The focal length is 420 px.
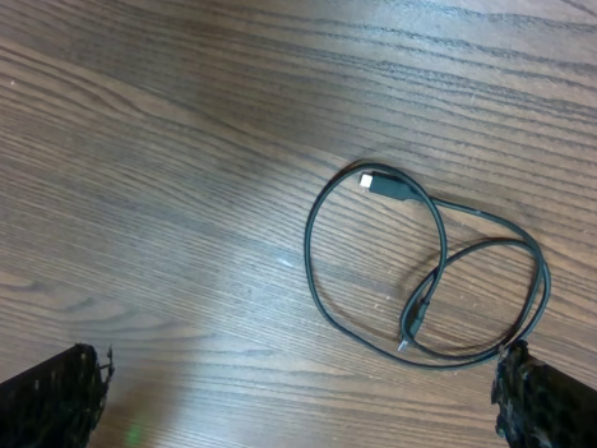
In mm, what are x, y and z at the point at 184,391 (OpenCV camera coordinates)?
(-96, 141, 351)

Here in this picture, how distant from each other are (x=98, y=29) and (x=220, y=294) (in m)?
0.182

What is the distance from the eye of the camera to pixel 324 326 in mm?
315

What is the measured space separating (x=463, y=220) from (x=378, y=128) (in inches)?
3.39

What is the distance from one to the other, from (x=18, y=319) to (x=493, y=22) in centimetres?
38.0

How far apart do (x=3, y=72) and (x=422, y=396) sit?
37.5 centimetres

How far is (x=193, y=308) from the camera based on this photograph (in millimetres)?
310

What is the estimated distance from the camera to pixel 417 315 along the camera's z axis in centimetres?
30.2

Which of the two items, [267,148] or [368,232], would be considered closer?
[267,148]

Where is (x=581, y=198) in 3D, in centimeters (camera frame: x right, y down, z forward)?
(18.2, -1.6, 26.2)

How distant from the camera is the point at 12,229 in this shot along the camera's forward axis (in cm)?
28.3

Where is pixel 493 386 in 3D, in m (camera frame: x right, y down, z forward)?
(0.161, 0.134, 0.338)

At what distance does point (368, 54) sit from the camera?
22.6 centimetres

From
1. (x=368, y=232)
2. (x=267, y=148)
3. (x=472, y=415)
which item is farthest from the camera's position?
(x=472, y=415)

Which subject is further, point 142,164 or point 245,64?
point 142,164

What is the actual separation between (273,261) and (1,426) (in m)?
0.224

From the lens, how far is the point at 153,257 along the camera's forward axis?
290 mm

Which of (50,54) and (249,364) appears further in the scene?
(249,364)

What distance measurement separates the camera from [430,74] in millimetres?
230

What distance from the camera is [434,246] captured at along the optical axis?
28.1 cm

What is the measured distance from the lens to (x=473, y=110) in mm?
239

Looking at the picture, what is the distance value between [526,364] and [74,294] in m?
0.307

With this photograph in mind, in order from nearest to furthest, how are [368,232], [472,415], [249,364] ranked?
[368,232] < [249,364] < [472,415]
